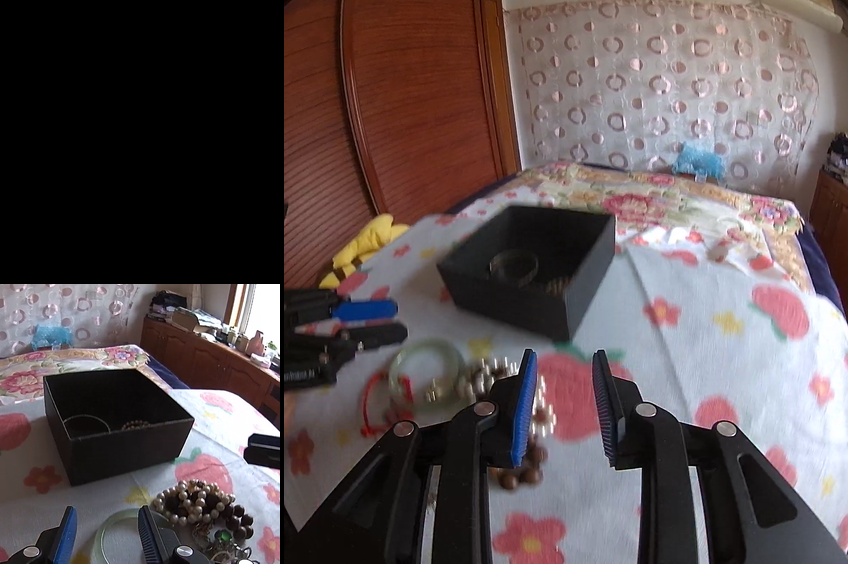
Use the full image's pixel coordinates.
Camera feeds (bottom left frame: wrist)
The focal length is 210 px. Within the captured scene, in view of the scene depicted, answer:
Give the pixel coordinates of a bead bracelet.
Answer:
[136,424]

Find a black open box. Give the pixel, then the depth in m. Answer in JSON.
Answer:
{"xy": [129, 446], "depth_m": 0.180}

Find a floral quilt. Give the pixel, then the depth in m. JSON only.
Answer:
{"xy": [7, 375], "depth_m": 0.946}

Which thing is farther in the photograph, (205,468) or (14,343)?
(14,343)

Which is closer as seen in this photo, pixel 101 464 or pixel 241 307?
pixel 101 464

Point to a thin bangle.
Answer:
(86,424)

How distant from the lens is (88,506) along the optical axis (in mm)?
165

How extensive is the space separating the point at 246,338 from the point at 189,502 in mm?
1767

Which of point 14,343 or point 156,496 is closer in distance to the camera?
point 156,496

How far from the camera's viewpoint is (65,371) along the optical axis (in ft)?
3.450

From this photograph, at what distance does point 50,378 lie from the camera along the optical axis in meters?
0.230

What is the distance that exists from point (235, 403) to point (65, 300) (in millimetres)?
1875

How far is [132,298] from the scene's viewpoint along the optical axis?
1.903 metres

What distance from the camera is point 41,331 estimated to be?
1.686 m

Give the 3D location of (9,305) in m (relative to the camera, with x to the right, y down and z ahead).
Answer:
(-1.067, -1.121, 1.370)

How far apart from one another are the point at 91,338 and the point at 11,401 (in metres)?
1.473

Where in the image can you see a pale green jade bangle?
[100, 545]

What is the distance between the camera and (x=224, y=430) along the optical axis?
1.048ft

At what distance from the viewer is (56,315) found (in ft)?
5.544

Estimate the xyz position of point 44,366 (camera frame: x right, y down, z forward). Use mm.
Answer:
(-520, -340, 1064)

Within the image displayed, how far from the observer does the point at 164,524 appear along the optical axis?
0.542 ft

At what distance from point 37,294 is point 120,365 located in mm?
1157
